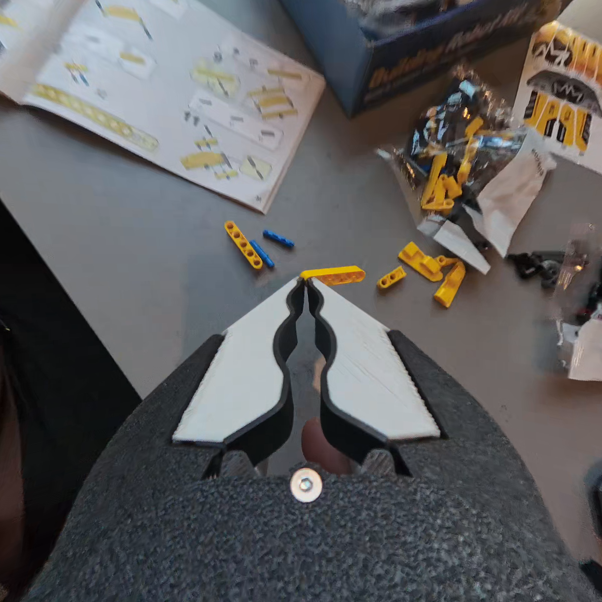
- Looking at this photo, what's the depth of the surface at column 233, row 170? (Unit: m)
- approx. 0.210 m
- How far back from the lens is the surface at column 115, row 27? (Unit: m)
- approx. 0.202 m
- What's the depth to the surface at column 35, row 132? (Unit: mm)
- approx. 201 mm
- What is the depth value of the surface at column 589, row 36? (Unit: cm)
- approx. 26.1 cm
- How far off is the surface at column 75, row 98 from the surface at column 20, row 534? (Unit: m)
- approx. 0.341 m
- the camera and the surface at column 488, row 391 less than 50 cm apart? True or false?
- true
